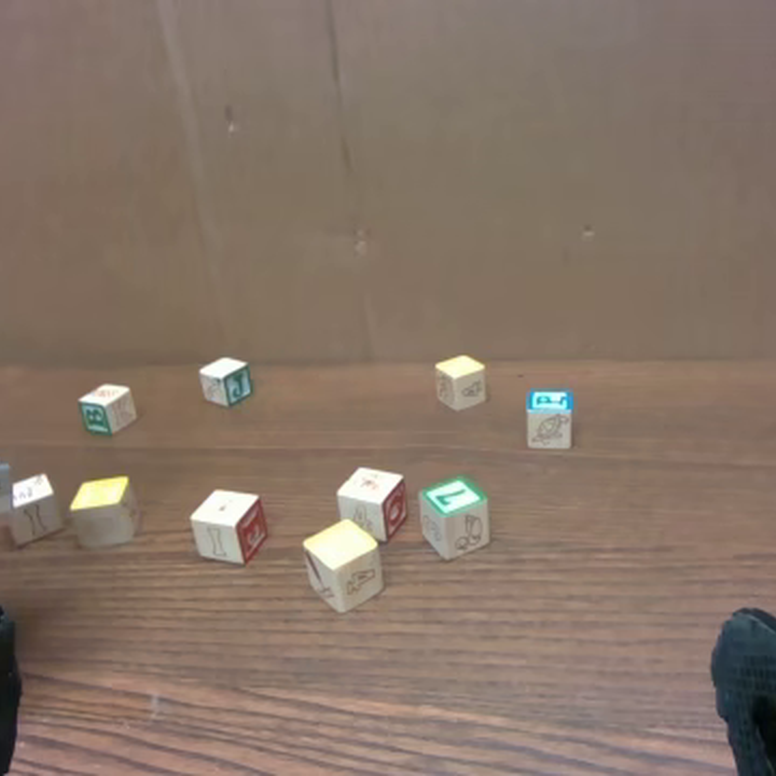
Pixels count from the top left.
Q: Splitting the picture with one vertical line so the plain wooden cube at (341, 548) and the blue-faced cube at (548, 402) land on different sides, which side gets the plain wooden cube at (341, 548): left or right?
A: Left.
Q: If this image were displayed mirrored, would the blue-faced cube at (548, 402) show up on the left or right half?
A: Left.
